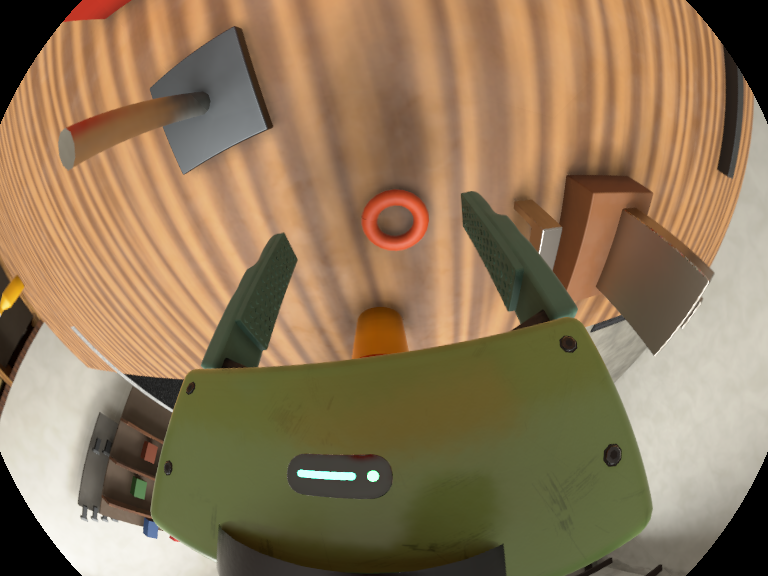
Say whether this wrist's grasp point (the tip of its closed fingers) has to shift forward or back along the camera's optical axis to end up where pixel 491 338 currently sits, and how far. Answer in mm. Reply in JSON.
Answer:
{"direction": "back", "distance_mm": 94}

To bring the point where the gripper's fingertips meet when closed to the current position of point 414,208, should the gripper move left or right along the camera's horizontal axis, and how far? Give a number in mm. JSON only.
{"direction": "right", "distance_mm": 35}

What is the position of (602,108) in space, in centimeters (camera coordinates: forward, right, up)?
(14.6, 23.6, 19.4)

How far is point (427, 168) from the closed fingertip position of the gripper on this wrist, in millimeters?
115

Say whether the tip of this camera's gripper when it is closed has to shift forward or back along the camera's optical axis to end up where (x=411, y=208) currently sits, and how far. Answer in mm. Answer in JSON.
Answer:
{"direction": "forward", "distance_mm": 86}

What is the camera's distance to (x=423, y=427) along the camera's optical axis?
0.038 metres

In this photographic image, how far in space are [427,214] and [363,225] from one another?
63mm

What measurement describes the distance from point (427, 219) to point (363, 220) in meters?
0.062

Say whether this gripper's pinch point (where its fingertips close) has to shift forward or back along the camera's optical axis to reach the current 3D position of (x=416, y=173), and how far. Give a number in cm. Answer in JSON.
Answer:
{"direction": "forward", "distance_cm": 7.5}

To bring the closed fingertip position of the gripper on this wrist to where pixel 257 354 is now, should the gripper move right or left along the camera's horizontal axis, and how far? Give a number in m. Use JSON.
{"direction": "left", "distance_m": 0.050}

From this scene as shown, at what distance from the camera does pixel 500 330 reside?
38.7 centimetres

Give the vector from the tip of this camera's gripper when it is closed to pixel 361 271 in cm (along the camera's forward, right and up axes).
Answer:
(15.3, -2.0, -1.6)

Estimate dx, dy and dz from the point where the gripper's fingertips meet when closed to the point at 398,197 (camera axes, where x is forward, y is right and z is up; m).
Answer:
(0.078, 0.020, 0.047)

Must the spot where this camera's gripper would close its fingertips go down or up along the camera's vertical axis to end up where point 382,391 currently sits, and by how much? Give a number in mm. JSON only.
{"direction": "down", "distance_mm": 55}

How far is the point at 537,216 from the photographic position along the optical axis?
0.200 meters

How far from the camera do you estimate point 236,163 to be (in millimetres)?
196

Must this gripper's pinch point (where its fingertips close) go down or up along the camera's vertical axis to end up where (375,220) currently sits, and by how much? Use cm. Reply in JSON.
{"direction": "up", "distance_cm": 3.0}

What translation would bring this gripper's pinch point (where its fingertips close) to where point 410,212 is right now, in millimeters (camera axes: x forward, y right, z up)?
(103, 33, 41)

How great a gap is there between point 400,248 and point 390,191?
0.062 metres

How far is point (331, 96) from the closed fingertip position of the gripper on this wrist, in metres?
0.133
